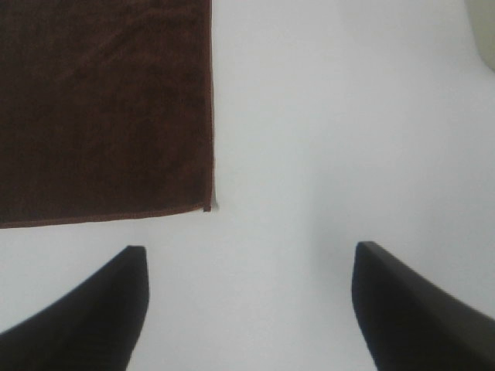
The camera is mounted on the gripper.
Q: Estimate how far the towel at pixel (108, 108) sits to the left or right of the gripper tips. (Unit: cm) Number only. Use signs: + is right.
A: -11.3
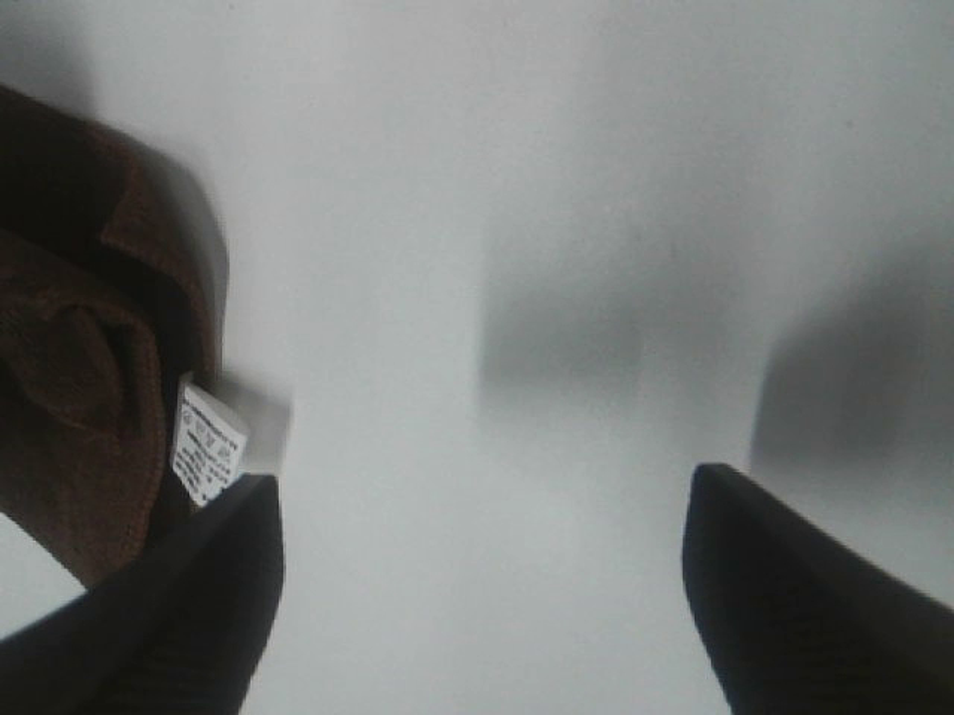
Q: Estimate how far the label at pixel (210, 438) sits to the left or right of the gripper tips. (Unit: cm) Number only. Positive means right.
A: -7.0
